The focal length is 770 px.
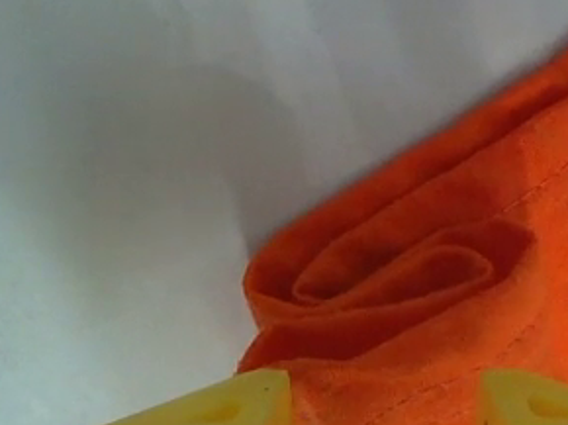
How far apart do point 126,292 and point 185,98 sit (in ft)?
0.099

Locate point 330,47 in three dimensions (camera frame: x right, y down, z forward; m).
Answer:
(0.007, -0.025, 0.114)

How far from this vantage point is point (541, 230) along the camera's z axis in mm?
138

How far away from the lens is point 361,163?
122mm

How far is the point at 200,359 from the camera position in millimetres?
126

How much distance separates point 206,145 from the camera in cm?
11.4

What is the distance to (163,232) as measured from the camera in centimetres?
11.7

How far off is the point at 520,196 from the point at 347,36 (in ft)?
0.147

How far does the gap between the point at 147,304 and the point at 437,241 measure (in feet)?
0.156

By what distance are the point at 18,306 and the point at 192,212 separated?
27mm

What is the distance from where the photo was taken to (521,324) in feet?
0.436

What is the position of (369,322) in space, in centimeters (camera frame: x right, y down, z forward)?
(1.4, 1.7, 12.3)

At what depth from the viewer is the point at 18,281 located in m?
0.113

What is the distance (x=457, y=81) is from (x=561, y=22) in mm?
22

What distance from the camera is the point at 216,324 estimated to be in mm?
125

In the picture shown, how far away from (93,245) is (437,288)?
5.4cm

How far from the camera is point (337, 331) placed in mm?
122

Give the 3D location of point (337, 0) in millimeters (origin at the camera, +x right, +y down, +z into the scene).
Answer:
(8, -31, 112)
